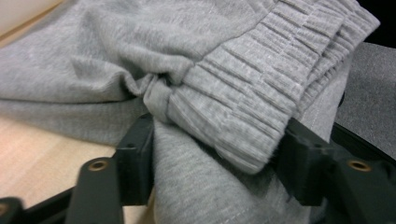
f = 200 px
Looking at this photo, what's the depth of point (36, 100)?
approximately 3.8 in
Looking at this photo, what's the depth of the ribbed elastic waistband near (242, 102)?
approximately 3.3 in
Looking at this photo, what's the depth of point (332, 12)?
approximately 3.8 in
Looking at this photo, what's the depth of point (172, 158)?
approximately 3.2 in
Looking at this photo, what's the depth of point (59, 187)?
approximately 3.7 in
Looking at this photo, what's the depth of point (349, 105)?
approximately 39.3 in
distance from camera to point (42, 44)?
approximately 4.8 in
